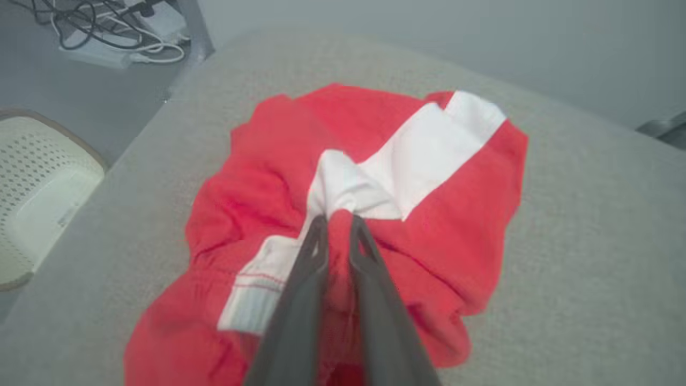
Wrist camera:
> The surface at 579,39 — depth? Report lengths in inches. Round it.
15 in
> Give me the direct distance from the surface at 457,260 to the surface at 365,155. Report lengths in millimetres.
70 mm
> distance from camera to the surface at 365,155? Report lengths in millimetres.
144 mm
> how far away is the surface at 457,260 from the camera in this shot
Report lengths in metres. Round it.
0.12 m
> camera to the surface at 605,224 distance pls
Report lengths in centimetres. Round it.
17 cm
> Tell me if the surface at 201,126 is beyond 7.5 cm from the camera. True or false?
True
